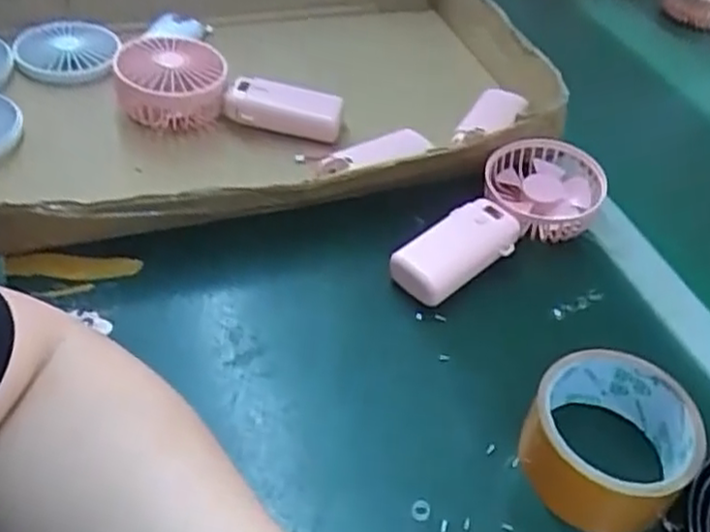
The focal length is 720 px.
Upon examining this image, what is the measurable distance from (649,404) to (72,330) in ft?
1.023

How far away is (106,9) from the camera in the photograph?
63.0cm

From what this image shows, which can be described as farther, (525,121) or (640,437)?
(525,121)

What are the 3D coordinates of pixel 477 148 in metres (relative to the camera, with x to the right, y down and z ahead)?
(0.092, -0.089, 0.542)

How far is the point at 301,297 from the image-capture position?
1.603ft

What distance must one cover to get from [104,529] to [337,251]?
0.250 m

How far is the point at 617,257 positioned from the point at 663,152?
0.652m

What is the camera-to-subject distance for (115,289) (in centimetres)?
47.2

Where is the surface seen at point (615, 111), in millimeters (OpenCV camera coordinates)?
(378, -224, 1028)

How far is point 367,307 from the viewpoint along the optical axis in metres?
0.476

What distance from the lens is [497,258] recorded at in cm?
49.5

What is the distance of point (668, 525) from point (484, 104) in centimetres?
36.8

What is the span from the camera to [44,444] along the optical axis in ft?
1.039

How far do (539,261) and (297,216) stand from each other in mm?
173

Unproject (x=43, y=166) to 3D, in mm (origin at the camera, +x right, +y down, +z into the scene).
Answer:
(-221, -70, 525)

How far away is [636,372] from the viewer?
39.8 centimetres

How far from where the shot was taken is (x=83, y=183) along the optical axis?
50.9 cm

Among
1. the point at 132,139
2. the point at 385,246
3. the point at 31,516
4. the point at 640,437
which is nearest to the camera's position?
the point at 31,516

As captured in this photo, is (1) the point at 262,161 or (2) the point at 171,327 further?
(1) the point at 262,161

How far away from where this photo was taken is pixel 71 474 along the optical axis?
31.0 centimetres

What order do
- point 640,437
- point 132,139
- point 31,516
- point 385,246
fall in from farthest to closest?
point 132,139
point 385,246
point 640,437
point 31,516

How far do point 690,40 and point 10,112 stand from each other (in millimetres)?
731

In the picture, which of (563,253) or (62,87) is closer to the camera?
(563,253)
